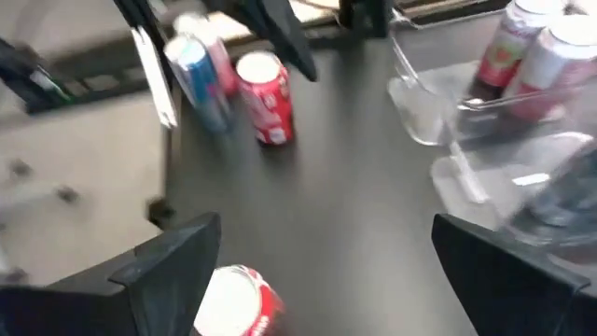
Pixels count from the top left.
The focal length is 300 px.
How far does the camera sit from the surface at (429, 100) (centimetres)? Answer in a sentence.

The scene depth at the surface at (429, 100) is 48.8 cm.

what depth is the surface at (259, 50) at
(in centimetres) Answer in a sentence.

The distance between the lens and the surface at (259, 50) is 57.9 cm.

How far does the camera sit from the surface at (427, 84) (centimetres)? Answer in a sentence.

Relative to the camera, the surface at (427, 84) sits at a depth of 50.9 cm.

What's the distance to the surface at (246, 273) from the camera position (centimetres)? Answer in a sentence.

Seen from the camera, the surface at (246, 273) lies at a depth of 24.7 cm.

What's the distance to the surface at (259, 154) from the camera position (centimetres)? Answer in a sentence.

Measured from the camera, the surface at (259, 154) is 46.5 cm away.

How far away from the viewer does the surface at (389, 269) sit (centimetres)? Answer in a sentence.

The distance between the lens and the surface at (389, 269) is 35.4 cm.

